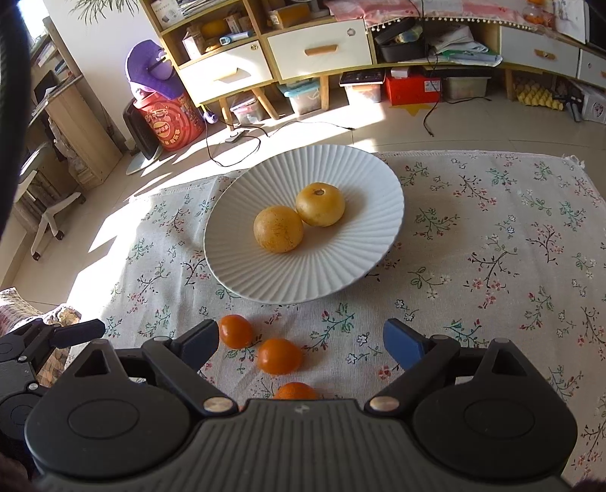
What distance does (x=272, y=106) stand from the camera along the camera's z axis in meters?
1.101

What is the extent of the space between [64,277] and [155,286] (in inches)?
46.95

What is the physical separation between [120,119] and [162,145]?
1.604ft

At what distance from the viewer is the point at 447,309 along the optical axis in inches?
8.55

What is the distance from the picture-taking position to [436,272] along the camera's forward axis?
0.787 feet

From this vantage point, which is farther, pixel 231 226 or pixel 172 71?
pixel 172 71

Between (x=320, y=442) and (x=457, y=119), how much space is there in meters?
1.152

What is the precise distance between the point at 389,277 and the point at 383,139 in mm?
780

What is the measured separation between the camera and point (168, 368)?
0.224 feet

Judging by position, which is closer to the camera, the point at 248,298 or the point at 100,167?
the point at 248,298

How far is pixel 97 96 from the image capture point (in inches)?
47.01

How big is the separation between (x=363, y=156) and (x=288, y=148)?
2.467 ft

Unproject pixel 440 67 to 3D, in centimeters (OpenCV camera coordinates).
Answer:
(54.3, -73.1, 80.6)

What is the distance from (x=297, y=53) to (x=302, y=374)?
41.74 inches

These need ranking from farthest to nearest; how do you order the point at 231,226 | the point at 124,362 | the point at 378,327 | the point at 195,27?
the point at 195,27 → the point at 231,226 → the point at 378,327 → the point at 124,362

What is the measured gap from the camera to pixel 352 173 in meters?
0.303

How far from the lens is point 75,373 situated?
53 millimetres

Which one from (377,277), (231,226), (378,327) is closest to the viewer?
(378,327)

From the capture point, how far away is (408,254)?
0.256 m

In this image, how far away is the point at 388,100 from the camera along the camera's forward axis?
1.019m

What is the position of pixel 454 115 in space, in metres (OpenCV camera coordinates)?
(0.598, -0.551, 0.873)

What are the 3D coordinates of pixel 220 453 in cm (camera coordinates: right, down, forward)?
(-1.4, 3.3, 3.8)

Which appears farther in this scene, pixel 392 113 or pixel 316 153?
pixel 392 113
